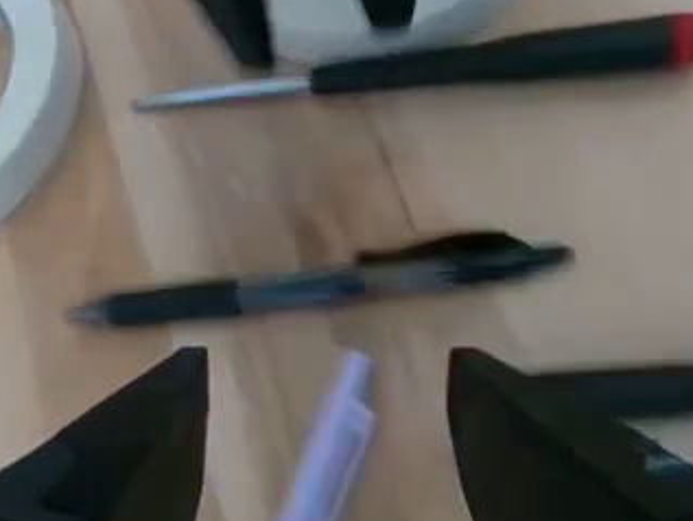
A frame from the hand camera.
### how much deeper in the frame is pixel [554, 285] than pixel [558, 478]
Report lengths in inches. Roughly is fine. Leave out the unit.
5

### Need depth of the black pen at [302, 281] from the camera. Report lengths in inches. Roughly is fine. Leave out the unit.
8

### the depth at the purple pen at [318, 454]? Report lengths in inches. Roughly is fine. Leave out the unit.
7

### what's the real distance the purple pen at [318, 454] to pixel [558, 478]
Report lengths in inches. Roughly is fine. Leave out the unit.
4

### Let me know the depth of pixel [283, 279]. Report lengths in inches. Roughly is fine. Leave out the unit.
8

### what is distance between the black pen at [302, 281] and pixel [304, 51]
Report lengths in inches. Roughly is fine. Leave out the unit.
3

